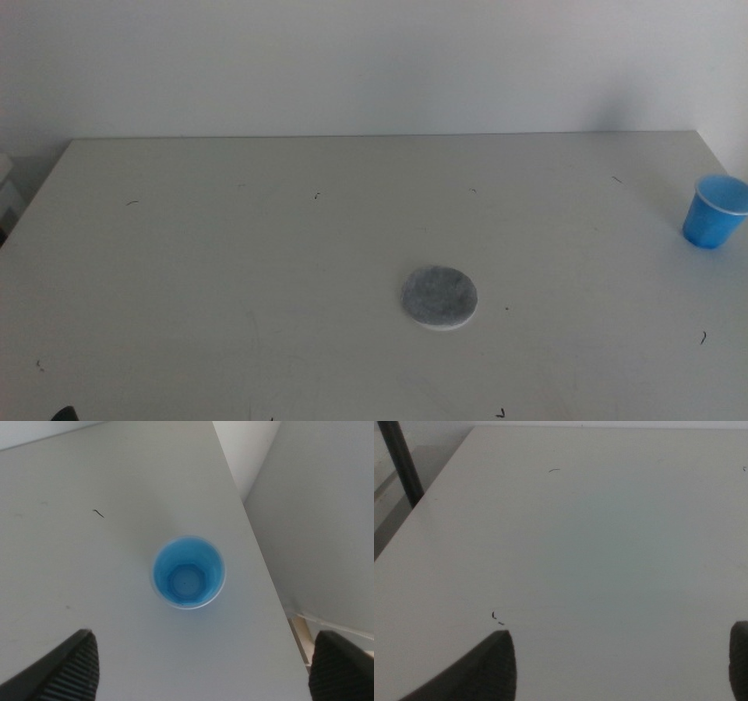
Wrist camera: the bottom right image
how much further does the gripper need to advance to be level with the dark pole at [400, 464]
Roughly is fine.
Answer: 0.30 m
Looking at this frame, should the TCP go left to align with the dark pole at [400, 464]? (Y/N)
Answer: Y
